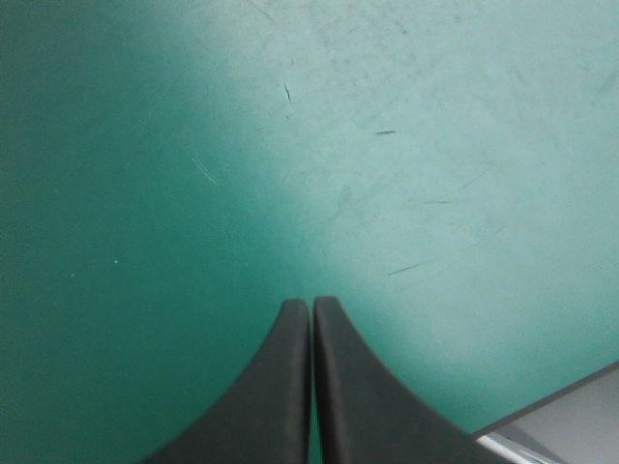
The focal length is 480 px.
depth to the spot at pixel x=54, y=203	22.7cm
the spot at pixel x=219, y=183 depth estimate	21.9cm
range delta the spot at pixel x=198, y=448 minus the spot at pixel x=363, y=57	-16.0cm
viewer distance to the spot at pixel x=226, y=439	6.4cm
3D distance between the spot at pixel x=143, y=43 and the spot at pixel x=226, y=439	21.9cm
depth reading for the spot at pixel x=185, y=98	22.9cm
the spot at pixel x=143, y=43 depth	23.8cm
